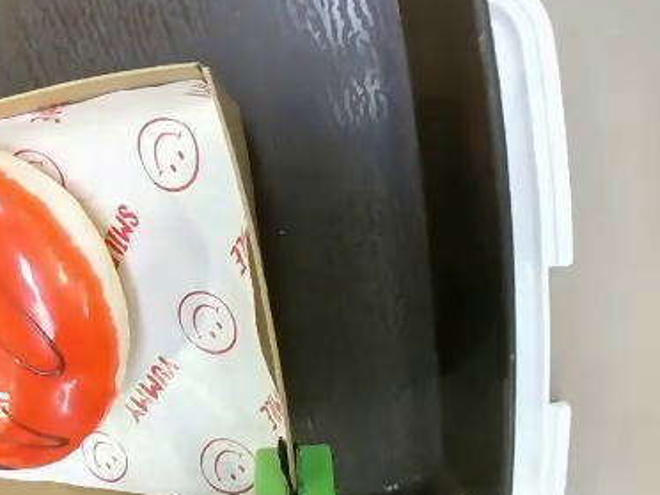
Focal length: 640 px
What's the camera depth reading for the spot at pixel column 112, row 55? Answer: about 17.0 cm
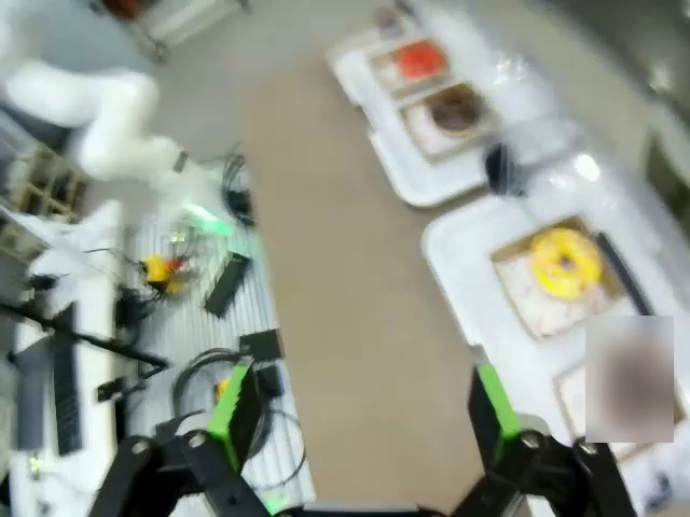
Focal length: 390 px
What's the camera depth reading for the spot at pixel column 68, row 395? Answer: about 77.8 cm
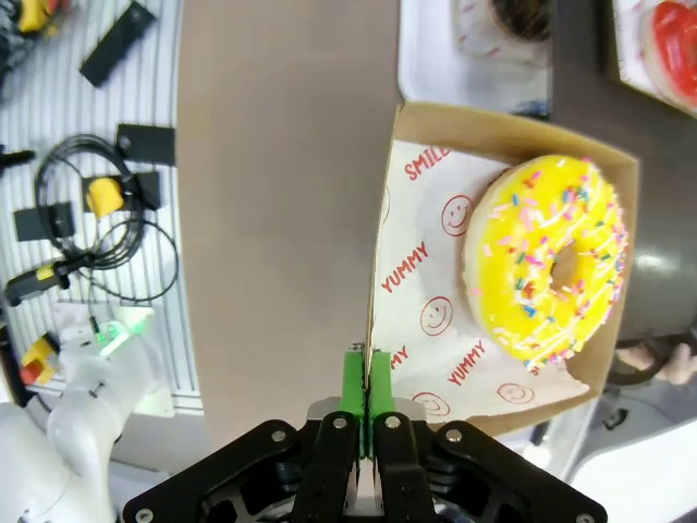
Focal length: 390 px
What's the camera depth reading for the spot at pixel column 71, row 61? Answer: about 48.4 cm
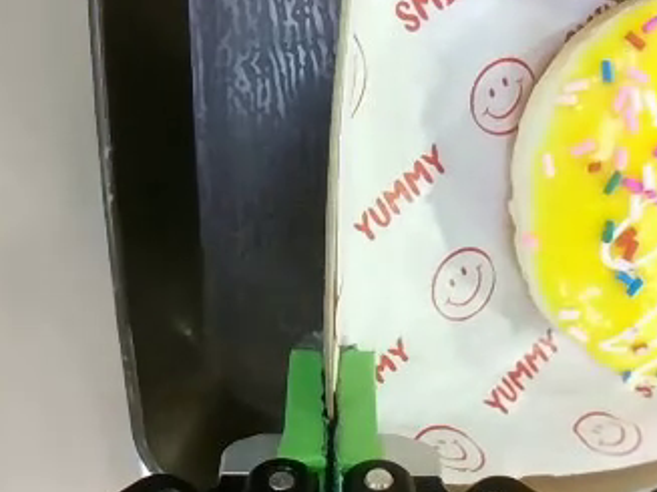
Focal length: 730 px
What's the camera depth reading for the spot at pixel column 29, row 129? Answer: about 38.5 cm
